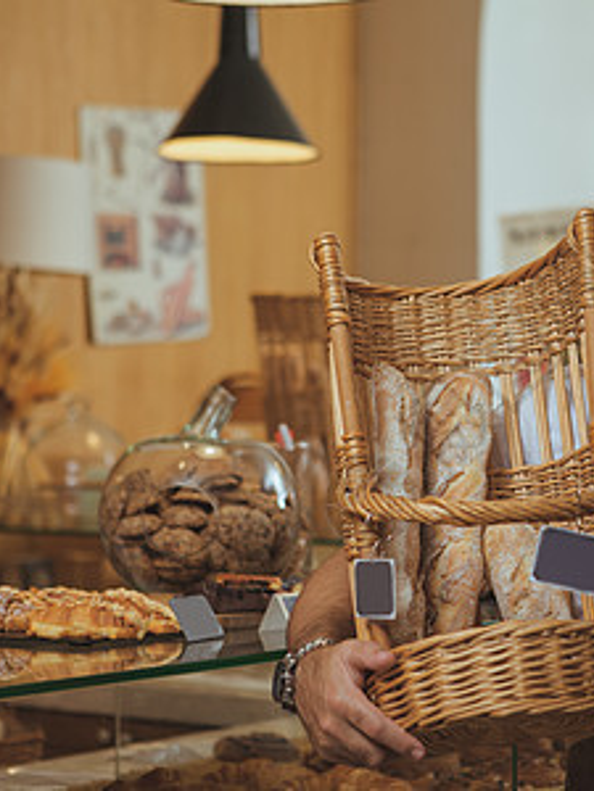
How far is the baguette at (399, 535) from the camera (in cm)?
161.1
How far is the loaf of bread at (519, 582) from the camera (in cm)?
162.8
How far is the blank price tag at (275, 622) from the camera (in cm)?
191.4
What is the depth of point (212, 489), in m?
2.20
